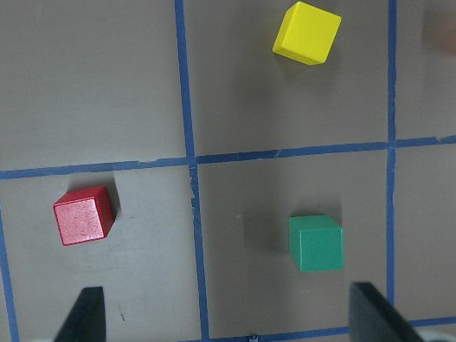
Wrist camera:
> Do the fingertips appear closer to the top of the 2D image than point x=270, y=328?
yes
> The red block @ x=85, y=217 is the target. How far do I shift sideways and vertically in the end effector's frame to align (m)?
0.13 metres to the left and 0.05 metres down
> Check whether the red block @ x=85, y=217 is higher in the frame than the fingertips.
yes
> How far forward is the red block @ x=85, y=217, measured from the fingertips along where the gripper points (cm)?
27 centimetres
